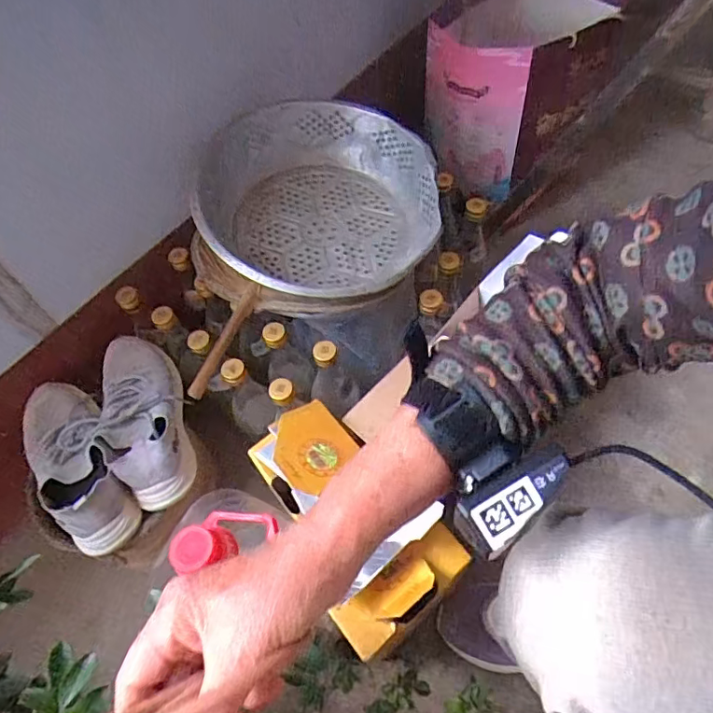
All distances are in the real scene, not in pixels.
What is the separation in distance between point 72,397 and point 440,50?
735 mm

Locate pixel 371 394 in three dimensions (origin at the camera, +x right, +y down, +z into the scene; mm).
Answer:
(18, 44, 615)

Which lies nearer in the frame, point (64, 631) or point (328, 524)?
point (328, 524)

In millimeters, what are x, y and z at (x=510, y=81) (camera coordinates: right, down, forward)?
(232, -416, 793)

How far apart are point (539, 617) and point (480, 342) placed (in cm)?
17.1

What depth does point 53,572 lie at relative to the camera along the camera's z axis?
737 millimetres

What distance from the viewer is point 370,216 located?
736mm

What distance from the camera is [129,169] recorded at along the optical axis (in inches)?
29.23

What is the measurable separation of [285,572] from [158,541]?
513mm

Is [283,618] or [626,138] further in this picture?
[626,138]

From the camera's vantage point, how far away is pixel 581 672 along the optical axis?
293 mm

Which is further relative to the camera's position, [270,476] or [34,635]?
[34,635]

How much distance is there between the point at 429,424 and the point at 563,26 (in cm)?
105.1

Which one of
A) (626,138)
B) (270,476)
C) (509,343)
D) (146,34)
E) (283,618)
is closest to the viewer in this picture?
(283,618)

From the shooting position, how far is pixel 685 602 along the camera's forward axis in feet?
0.953

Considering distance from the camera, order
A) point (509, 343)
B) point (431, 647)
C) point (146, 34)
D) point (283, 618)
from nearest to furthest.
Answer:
point (283, 618) < point (509, 343) < point (146, 34) < point (431, 647)

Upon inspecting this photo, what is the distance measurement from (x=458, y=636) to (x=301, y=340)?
44.1 centimetres

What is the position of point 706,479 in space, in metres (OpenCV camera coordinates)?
(0.518, 0.182, 0.777)

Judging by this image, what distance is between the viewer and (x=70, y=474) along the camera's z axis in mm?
629

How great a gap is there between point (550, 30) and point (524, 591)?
3.567 feet

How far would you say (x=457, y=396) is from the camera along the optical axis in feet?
0.931

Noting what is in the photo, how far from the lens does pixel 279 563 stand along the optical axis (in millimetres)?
256

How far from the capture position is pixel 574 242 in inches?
11.41
